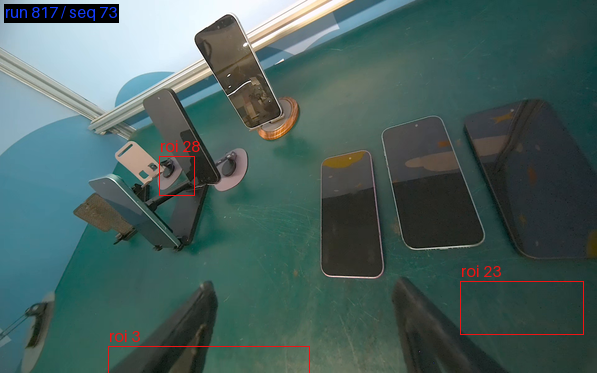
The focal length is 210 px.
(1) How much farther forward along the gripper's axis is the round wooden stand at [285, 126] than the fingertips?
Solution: Approximately 31.0 cm.
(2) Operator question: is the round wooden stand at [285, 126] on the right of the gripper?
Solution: Nope.
